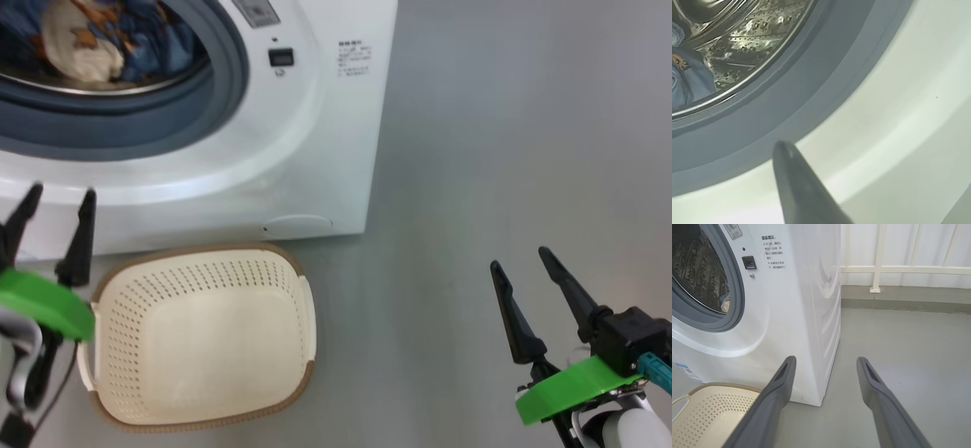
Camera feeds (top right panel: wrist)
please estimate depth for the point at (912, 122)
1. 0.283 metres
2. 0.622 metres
1.
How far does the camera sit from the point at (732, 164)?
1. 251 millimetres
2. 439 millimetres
1.
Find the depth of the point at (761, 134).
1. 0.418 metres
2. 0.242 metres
2.
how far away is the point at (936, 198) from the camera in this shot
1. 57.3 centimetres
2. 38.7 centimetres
2.
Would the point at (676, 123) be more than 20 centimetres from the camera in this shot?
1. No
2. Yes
2.
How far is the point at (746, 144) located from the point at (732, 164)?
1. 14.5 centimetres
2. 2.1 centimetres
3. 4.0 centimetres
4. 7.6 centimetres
2.
